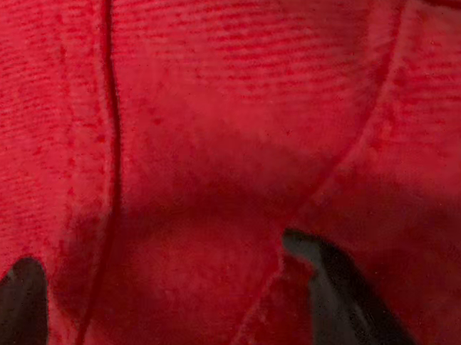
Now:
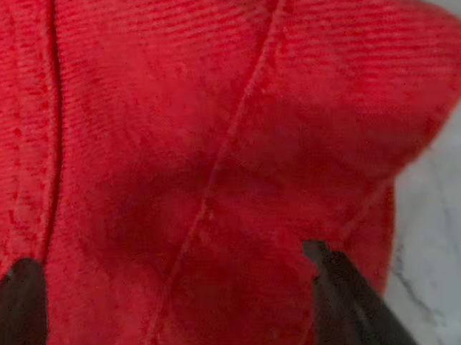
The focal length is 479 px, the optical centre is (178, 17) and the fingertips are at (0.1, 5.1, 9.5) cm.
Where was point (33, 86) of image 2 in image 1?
[87, 118]
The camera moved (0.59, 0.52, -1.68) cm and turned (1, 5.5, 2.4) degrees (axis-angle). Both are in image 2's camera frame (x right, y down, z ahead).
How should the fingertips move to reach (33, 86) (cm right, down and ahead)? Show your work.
Same point in image 1: (87, 118)
Lens distortion: small
With the camera's turn undone = (87, 118) rotated by (-1, -5.5, -2.4) degrees = (43, 134)
Shift in y = 134 - 86 = 48 px
Pixels from centre = 134 - 17 = 117 px
Depth = (focal length * move down - pixels from centre * move ahead) / shift = (479 * 0.52 - 117 * (-1.68)) / 48 = (249.08 - (-196.56)) / 48 = 445.64 / 48 = 9.3 cm
Right of the camera = (x - centre x) * depth / focal length = (33 - 178) * 9.3 / 479 = -2.8 cm
Down from the camera = (y - centre y) * depth / focal length = (86 - 17) * 9.3 / 479 = 1.3 cm
Offset = (right, down, depth) - fingertips = (-2.8, 1.3, 9.3) - (0.1, 5.1, 9.5) = (-2.9, -3.8, -0.2) cm
Between the fingers? no
